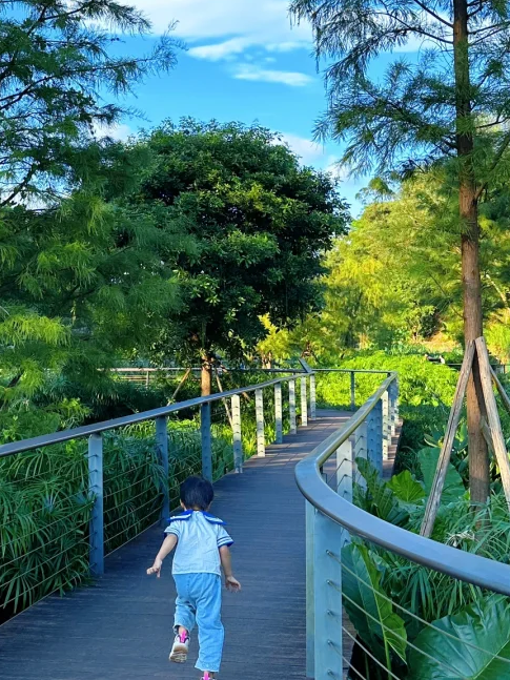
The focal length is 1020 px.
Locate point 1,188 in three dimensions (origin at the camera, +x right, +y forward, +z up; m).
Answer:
(-2.32, 9.13, 1.38)

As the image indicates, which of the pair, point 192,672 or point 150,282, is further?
point 150,282

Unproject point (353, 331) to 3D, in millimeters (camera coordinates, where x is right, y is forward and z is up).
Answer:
(3767, 39565, 369)

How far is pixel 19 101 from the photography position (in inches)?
363

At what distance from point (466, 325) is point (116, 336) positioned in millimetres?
3146

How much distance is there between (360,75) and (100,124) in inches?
104

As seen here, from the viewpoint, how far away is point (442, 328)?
54832 mm

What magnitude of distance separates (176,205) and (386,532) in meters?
17.9

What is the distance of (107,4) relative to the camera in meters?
9.55

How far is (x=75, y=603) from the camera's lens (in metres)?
6.05

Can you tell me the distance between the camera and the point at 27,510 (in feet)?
20.3

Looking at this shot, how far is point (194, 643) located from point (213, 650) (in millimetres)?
960

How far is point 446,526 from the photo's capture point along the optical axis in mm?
6892

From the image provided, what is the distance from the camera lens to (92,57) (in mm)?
9299

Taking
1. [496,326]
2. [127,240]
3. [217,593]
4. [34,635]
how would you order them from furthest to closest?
[496,326]
[127,240]
[34,635]
[217,593]

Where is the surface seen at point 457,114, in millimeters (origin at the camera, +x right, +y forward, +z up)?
(1653, 8310, 1850)

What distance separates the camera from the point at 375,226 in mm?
47022

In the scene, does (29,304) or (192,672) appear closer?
(192,672)

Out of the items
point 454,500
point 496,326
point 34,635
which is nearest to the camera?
point 34,635

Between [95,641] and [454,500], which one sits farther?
[454,500]

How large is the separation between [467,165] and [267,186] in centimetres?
1403

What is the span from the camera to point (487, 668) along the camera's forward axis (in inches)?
153

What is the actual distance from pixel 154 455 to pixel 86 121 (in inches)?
126
